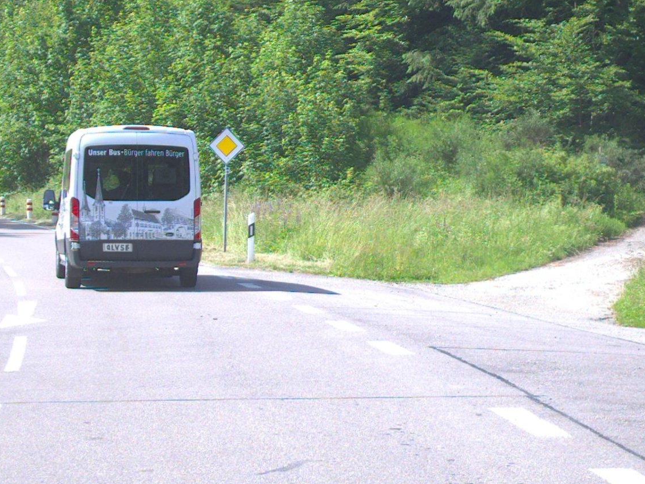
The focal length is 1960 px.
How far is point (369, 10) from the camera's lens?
254ft

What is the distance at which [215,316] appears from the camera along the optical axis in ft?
77.0

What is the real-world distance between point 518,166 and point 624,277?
13680 millimetres

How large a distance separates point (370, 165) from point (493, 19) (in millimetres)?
12927

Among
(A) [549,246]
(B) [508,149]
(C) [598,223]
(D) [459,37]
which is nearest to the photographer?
(A) [549,246]

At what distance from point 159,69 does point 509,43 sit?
1230 centimetres

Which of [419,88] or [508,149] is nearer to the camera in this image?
[508,149]

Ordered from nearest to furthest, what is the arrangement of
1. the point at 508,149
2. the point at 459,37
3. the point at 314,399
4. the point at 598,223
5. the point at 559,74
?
1. the point at 314,399
2. the point at 598,223
3. the point at 508,149
4. the point at 559,74
5. the point at 459,37

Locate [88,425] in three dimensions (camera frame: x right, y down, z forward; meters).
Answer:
(-1.52, 1.18, 12.73)

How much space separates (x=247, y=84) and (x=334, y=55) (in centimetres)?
446

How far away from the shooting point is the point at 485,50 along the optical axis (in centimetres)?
6542

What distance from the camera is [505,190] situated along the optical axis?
5138cm

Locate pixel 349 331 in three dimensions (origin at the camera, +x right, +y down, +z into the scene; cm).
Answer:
(28, 95, 2094)

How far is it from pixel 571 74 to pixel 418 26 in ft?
32.2

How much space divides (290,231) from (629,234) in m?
8.97

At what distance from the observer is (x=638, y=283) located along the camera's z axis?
119 feet

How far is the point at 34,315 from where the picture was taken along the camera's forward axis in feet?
77.2

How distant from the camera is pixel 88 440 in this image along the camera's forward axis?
12021mm

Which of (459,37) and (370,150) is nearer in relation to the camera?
(370,150)

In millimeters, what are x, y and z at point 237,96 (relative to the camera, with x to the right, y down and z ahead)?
(-2645, -4439, 60418)

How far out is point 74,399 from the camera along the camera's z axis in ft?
47.1

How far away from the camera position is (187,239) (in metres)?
28.5

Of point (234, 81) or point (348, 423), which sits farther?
point (234, 81)
